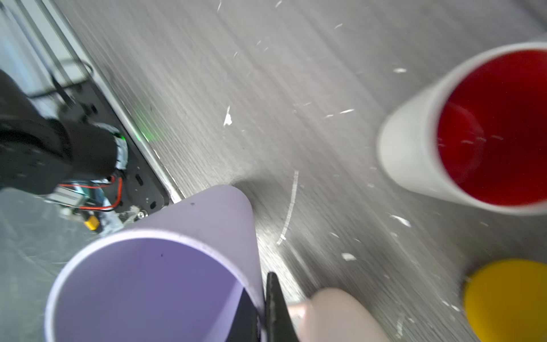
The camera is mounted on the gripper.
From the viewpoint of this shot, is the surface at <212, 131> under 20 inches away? Yes
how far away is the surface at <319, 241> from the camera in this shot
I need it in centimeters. The depth is 20.2 centimeters.
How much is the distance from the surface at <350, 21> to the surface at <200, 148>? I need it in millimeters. Estimated: 203 millimeters.
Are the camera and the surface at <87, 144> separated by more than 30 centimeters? No
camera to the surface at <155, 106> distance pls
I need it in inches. That's 9.6 inches.
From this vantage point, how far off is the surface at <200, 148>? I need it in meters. Approximately 0.231 meters.
